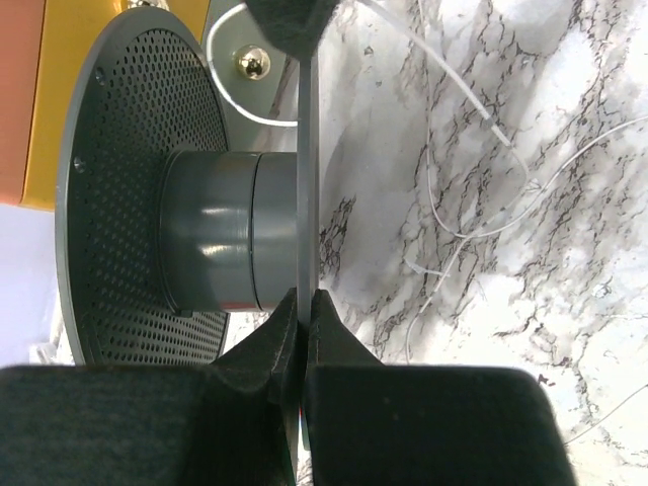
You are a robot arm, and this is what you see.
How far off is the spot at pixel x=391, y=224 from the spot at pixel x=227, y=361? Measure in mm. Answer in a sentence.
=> The spot at pixel x=227, y=361 and the spot at pixel x=391, y=224 are 214 millimeters apart.
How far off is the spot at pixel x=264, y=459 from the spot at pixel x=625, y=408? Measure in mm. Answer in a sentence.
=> The spot at pixel x=625, y=408 and the spot at pixel x=264, y=459 are 238 millimeters apart.
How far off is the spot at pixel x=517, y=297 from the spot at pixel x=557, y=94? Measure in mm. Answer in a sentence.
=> The spot at pixel x=557, y=94 and the spot at pixel x=517, y=297 are 118 millimeters apart.
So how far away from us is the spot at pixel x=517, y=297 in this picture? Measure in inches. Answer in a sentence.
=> From the viewpoint of this photo, the spot at pixel x=517, y=297 is 9.4 inches away.
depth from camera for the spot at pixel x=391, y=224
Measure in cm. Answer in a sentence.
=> The camera is separated from the spot at pixel x=391, y=224 by 28.1 centimeters.
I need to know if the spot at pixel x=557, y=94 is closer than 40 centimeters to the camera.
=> yes
